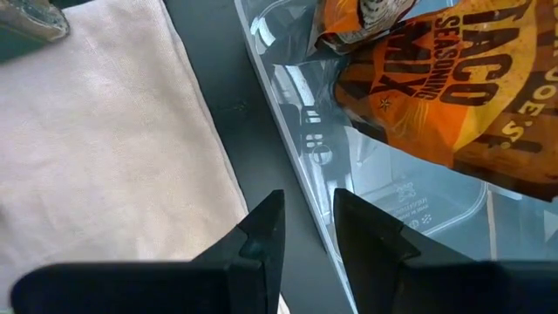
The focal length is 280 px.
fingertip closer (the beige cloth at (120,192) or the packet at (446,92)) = The packet.
